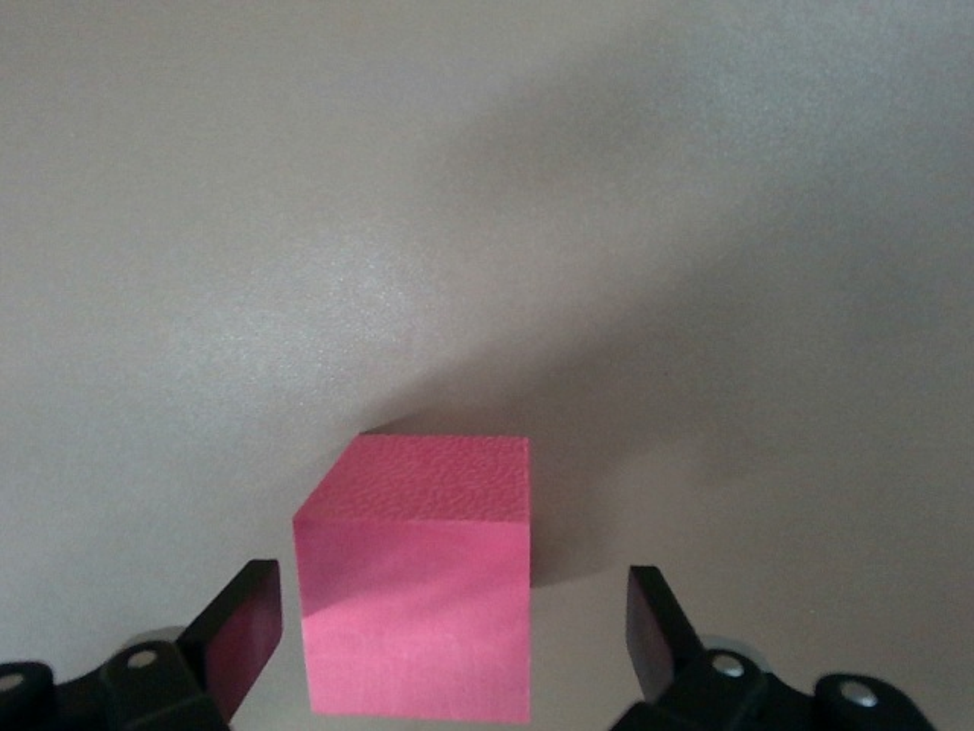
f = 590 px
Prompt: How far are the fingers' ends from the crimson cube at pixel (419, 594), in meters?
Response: 0.017 meters

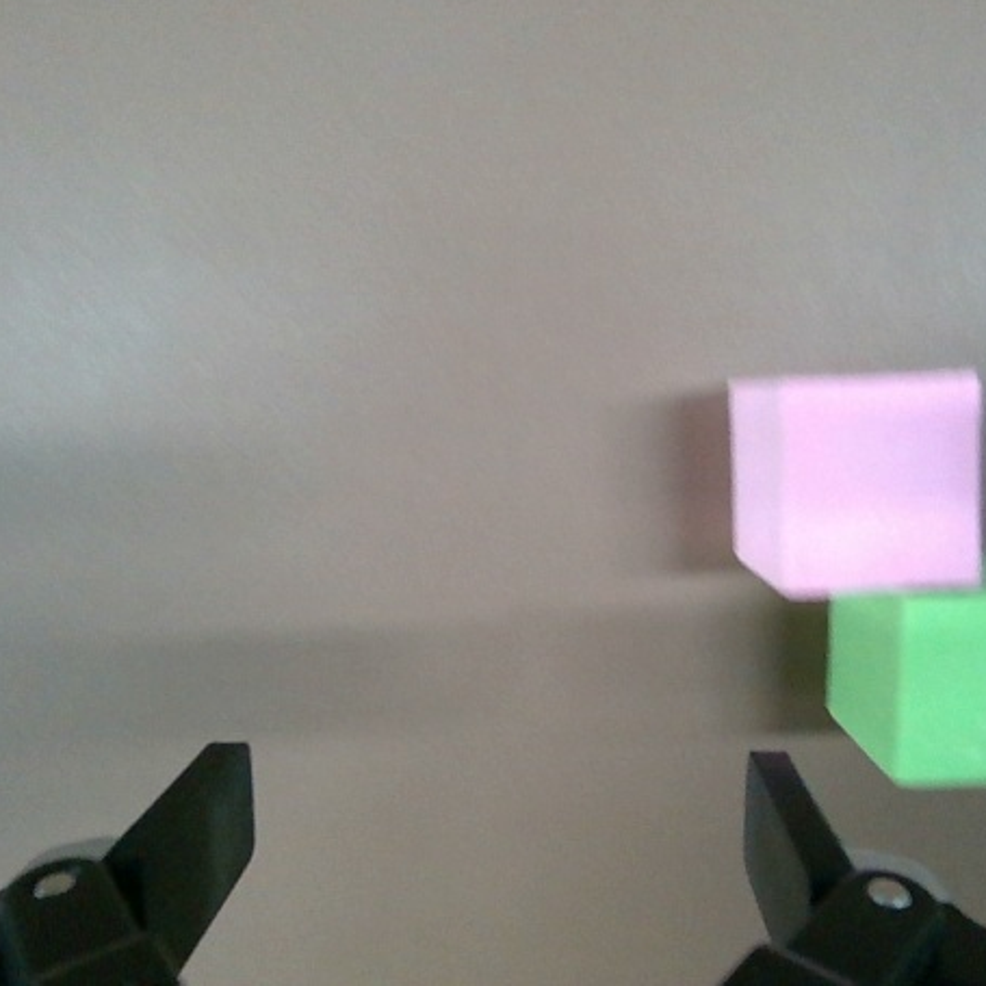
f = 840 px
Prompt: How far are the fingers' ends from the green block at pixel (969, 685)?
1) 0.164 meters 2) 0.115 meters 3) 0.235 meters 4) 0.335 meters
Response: 1

